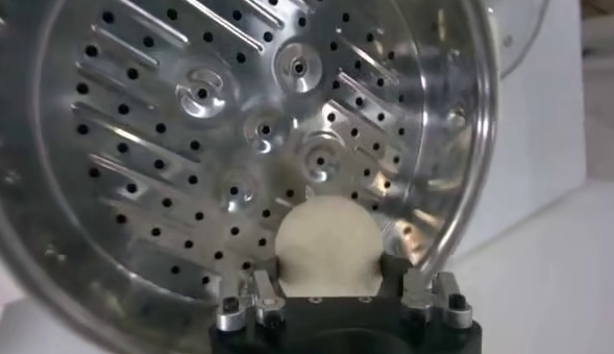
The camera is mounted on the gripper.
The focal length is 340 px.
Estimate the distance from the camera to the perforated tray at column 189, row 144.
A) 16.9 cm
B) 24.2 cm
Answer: B)
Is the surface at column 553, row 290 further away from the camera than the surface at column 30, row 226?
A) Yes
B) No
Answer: A)
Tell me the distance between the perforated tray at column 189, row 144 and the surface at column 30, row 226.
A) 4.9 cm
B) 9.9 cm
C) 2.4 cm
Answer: B)
